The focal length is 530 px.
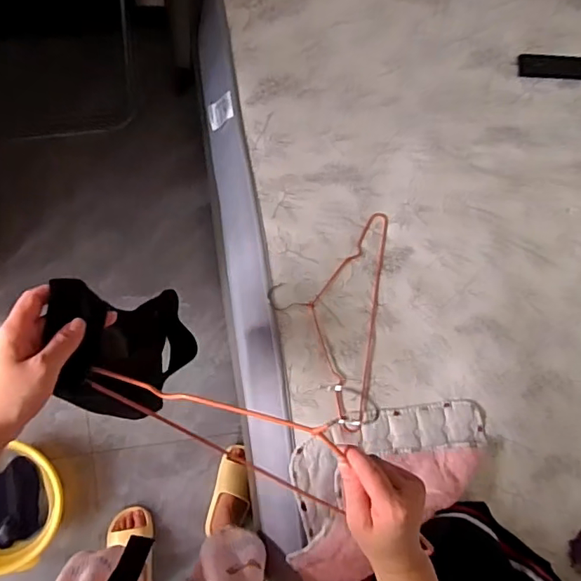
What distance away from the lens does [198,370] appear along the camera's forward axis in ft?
4.36

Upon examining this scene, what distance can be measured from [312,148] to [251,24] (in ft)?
0.79

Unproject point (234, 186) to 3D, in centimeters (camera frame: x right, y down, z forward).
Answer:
(-10.5, -17.8, 97.9)

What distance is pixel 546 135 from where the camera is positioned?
106.2 cm

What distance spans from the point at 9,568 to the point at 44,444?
10.67 inches

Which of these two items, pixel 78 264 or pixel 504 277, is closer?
pixel 504 277

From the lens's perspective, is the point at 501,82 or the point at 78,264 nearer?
the point at 501,82

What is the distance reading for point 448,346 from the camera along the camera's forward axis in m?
0.95

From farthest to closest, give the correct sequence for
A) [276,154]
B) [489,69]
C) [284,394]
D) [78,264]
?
[78,264]
[489,69]
[276,154]
[284,394]

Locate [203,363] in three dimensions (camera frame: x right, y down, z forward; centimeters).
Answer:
(-22.5, 19.4, 132.7)

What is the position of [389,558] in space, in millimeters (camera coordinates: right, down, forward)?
(82, 226, 425)

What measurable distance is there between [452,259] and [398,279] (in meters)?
0.12

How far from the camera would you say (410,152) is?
3.291 ft

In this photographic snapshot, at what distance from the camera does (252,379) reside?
94.6 centimetres

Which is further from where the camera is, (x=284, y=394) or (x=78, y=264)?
(x=78, y=264)

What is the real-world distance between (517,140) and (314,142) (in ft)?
1.25

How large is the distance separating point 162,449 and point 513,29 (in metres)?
1.13

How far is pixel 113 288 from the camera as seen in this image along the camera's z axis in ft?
4.36

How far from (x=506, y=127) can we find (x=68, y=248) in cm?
99.3

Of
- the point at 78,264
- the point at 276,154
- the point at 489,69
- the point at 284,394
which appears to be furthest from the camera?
the point at 78,264

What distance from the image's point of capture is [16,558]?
1046mm

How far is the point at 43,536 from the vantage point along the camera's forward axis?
1075mm

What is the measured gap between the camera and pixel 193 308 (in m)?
1.34
